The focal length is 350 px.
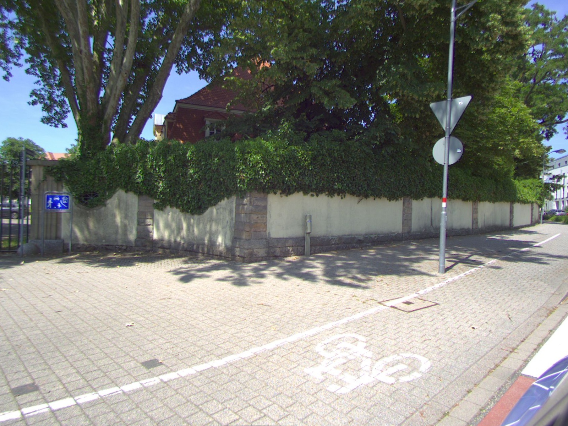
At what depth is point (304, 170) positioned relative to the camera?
962 cm

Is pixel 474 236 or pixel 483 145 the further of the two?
pixel 483 145

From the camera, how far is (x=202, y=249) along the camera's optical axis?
33.0ft

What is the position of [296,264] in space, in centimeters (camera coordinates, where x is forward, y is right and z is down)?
(847, 29, 118)

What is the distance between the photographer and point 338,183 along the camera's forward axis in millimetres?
10153

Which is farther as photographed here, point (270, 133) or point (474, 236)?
point (474, 236)

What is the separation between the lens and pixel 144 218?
10958 millimetres

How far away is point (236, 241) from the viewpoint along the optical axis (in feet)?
29.8

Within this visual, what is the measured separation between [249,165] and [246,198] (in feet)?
2.54

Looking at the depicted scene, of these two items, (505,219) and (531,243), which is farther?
(505,219)

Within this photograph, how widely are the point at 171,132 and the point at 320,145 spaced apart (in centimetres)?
1525

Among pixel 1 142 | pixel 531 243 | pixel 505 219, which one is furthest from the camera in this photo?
pixel 1 142

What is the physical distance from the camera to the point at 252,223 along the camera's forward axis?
8.82 meters

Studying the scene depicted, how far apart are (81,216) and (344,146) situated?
8619mm

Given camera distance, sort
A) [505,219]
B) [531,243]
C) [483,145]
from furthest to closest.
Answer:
[505,219], [483,145], [531,243]

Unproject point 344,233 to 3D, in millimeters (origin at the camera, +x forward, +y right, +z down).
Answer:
(10876, 1838, 594)

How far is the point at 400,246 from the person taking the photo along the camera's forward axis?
11182mm

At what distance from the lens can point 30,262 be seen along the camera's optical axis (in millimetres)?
8859

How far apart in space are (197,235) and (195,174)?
174 cm

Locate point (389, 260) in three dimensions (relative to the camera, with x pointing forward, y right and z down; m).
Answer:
(8.95, 2.59, 1.12)

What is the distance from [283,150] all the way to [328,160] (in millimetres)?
1507

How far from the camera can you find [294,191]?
9.60 m

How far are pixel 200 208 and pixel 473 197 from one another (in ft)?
39.9
